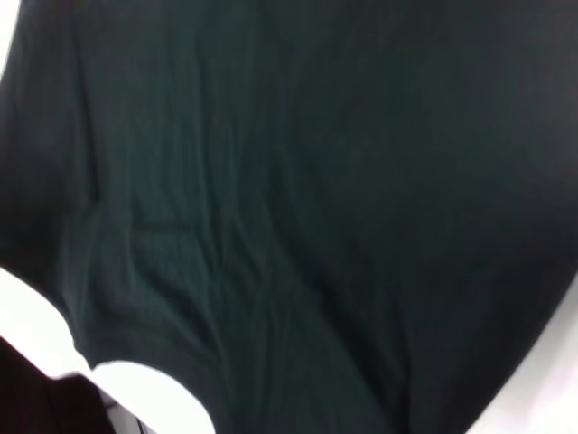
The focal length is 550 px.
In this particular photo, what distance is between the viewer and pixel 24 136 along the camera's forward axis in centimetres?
54.3

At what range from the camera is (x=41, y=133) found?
52.2 cm

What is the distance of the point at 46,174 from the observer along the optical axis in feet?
1.70

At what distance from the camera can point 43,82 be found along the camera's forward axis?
516 millimetres

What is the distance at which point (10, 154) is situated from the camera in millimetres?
559

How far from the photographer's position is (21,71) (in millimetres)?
546

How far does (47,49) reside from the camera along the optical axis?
0.51m
